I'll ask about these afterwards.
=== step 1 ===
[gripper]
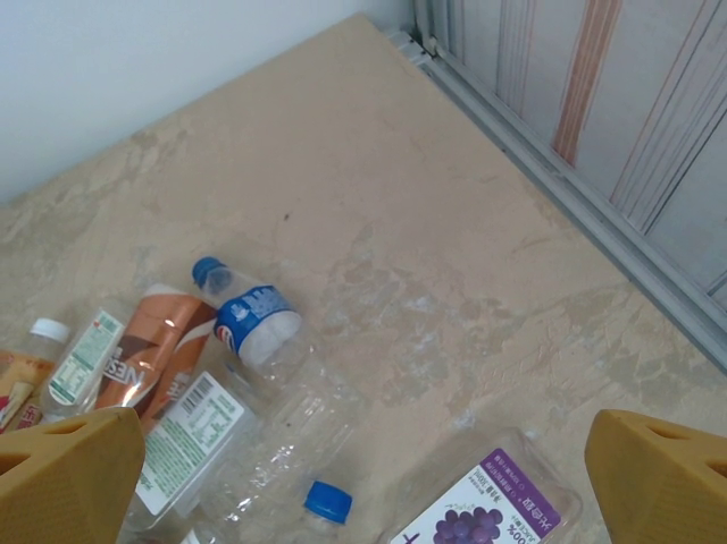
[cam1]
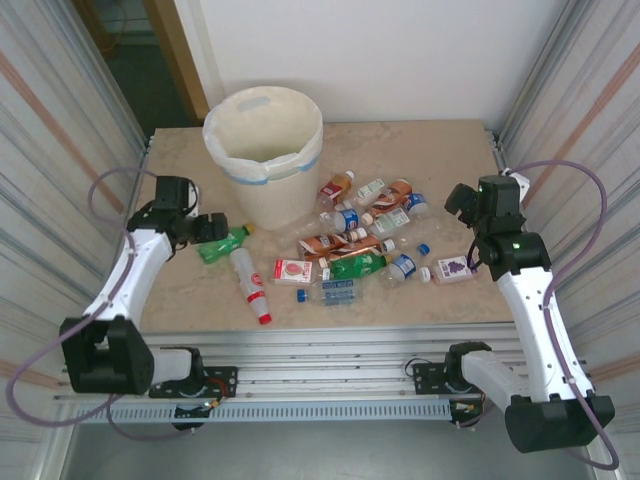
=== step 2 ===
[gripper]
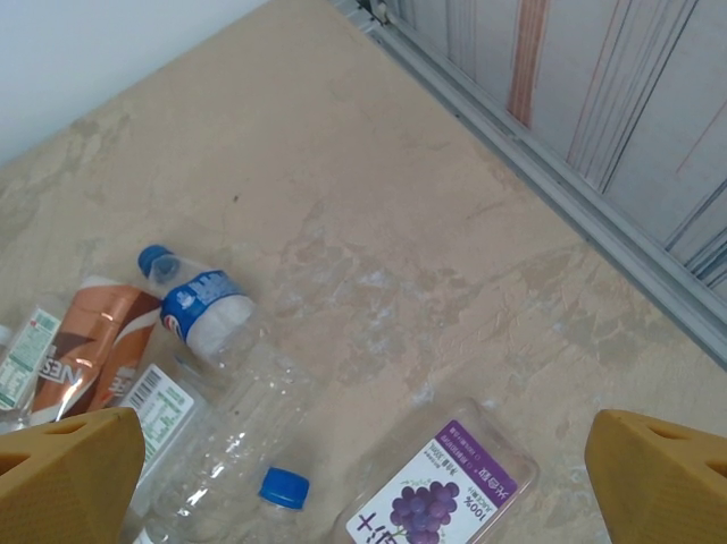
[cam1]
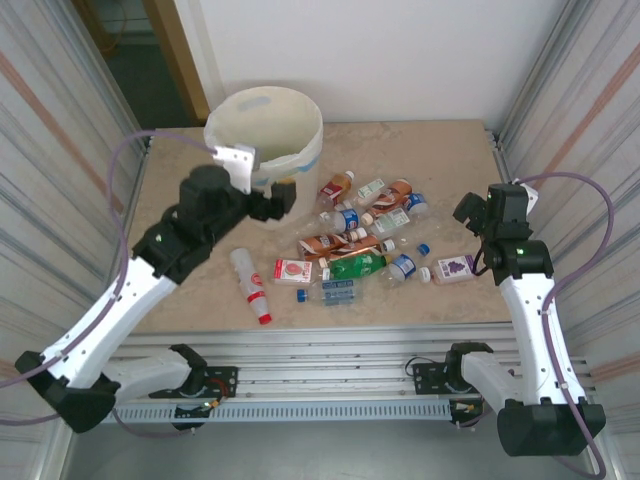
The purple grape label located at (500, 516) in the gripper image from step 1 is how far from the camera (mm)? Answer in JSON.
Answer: {"estimate_mm": 270}
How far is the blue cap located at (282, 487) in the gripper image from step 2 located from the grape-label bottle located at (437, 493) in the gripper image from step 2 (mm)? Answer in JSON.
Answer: {"estimate_mm": 98}
